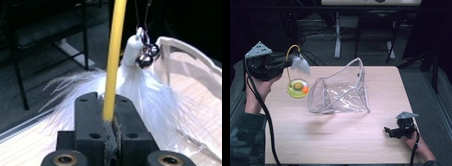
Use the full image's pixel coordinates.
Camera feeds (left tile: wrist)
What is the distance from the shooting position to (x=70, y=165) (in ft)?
0.223

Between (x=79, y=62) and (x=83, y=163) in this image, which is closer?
(x=83, y=163)

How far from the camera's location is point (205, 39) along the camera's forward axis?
5.375 feet

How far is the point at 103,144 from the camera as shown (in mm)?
82

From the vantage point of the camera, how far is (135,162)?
82 mm

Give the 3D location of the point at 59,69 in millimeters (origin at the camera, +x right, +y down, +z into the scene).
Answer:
(-345, -89, 1843)

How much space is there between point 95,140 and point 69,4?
5.151ft

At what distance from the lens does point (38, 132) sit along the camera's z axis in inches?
21.92

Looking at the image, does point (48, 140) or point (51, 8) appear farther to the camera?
point (51, 8)

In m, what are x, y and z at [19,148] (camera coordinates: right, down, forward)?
(-0.176, 0.127, 0.524)

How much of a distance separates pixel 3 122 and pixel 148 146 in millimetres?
1507

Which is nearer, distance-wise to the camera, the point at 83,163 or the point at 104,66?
the point at 83,163

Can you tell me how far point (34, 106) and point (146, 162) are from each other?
1550 mm

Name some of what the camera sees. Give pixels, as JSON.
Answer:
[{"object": "wand", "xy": [116, 44]}, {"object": "feather", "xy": [139, 86]}]

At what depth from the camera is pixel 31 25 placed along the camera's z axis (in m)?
1.413

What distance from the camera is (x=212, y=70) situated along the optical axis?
406 millimetres

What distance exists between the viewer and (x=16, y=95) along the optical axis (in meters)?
1.635

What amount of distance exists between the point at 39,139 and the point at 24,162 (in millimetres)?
60
